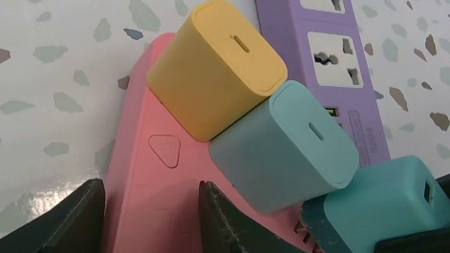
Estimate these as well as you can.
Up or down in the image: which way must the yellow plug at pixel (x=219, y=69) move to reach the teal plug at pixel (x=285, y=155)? down
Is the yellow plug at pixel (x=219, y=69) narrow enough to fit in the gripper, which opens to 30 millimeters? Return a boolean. False
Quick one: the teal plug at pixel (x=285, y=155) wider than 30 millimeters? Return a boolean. True
